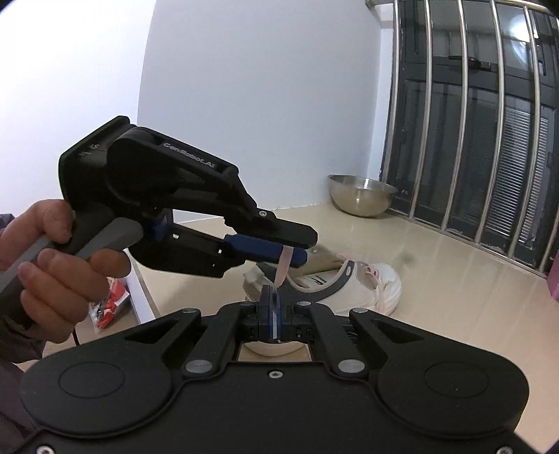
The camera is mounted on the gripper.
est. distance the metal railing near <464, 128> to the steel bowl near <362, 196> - 42.3 cm
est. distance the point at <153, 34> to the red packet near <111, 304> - 105.3 cm
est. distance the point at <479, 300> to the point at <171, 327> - 52.8 cm
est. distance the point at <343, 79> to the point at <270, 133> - 36.7 cm
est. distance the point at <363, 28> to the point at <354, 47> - 12.2 cm
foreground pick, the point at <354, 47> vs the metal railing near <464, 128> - The metal railing near <464, 128>
